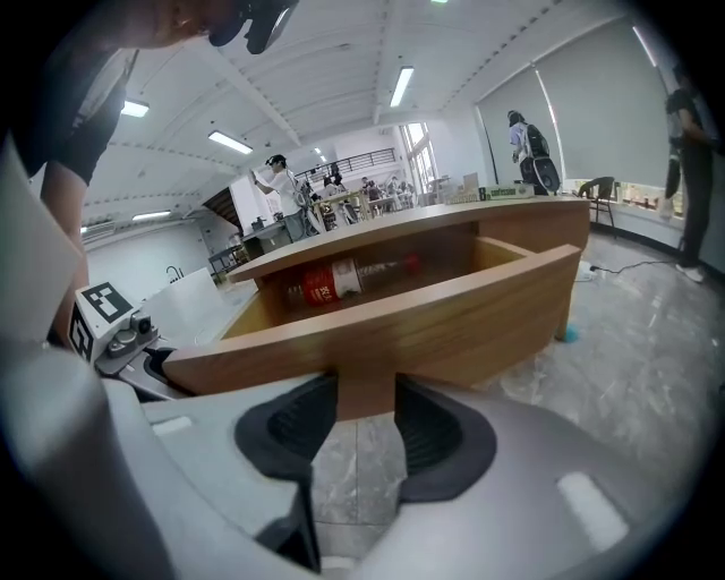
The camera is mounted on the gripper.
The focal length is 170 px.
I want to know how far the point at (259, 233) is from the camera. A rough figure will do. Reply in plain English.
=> From the lens, the point at (259, 233) is about 228cm away.
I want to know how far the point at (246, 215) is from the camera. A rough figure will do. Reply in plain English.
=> From the lens, the point at (246, 215) is about 425cm away.
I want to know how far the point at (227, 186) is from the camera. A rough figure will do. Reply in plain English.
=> From the lens, the point at (227, 186) is about 378cm away.
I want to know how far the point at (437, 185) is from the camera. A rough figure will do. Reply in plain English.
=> From the lens, the point at (437, 185) is about 444cm away.
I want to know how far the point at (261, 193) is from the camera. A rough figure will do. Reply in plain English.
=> From the lens, the point at (261, 193) is about 391cm away.
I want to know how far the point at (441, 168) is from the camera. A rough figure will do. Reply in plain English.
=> From the lens, the point at (441, 168) is about 435cm away.
